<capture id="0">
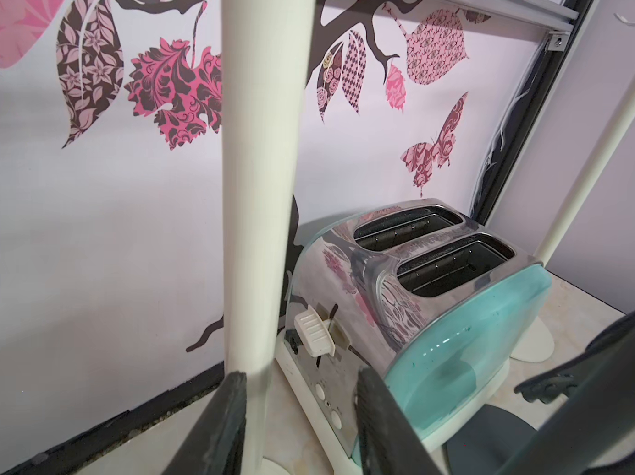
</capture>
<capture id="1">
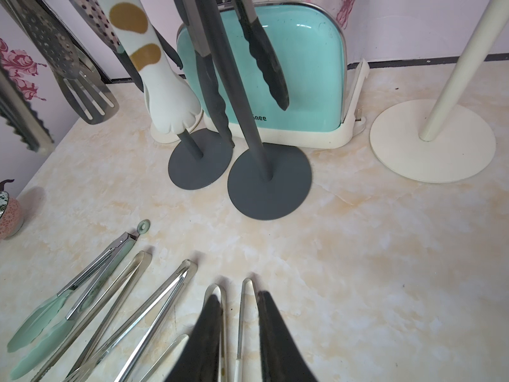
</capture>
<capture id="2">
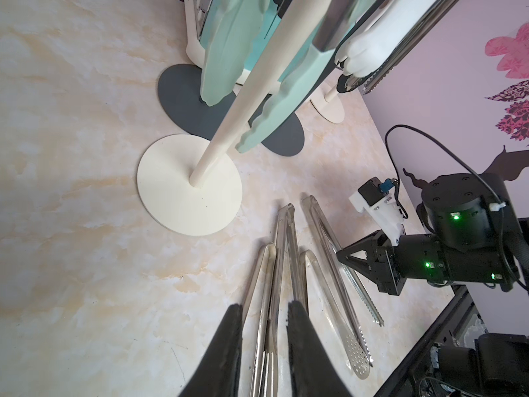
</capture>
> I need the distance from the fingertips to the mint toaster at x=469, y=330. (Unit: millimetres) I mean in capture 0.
about 197 millimetres
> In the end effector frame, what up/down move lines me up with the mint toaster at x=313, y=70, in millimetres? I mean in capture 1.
up by 87 millimetres
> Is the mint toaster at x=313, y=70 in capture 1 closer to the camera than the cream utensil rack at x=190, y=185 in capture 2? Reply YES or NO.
YES
